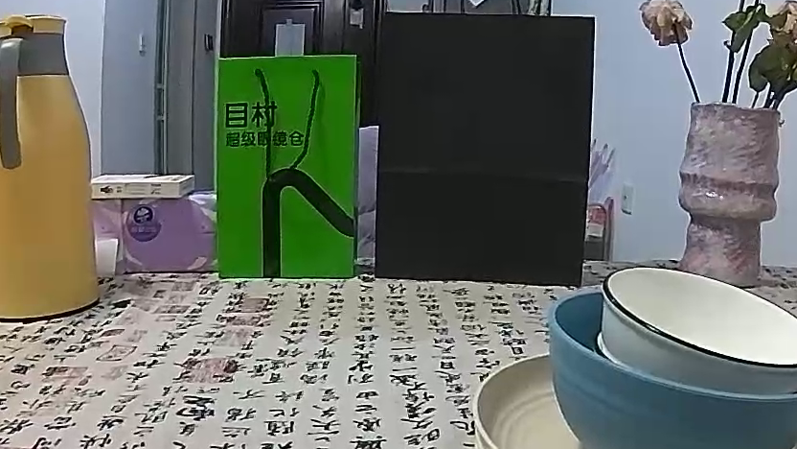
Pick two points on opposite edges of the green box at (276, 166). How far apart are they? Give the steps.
True size ≈ 17.9 cm
Opposite edges: (216, 166), (356, 166)
Size in the image = 356 − 216 = 140 px
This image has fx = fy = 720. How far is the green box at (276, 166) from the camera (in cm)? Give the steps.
Distance = focal length × true size / size in the image = 720 × 17.9 / 140 = 92.1 cm
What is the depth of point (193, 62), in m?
4.461
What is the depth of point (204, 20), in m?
4.598
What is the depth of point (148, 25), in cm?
338.8
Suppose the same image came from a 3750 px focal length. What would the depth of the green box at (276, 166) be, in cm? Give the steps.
Distance = focal length × true size / size in the image = 3750 × 17.9 / 140 = 479.5 cm
